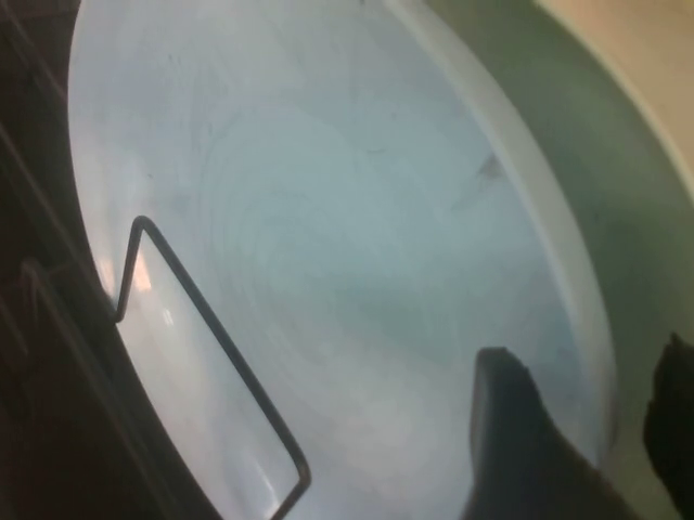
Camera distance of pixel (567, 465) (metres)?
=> 0.075 m
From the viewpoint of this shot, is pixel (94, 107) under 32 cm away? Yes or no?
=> yes
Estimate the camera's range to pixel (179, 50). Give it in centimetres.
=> 16.7 cm
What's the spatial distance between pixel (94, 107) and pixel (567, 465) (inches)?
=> 6.9 in
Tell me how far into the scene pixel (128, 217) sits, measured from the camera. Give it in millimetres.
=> 223 mm
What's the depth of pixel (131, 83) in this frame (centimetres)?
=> 18.7 cm
